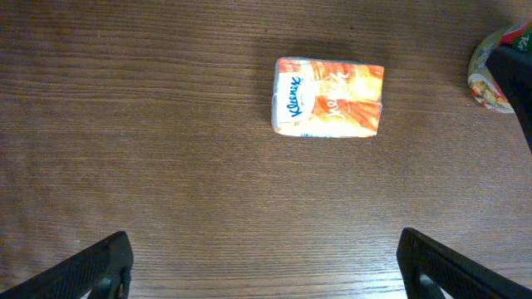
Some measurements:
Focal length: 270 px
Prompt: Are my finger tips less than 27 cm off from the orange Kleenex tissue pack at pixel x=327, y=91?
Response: yes

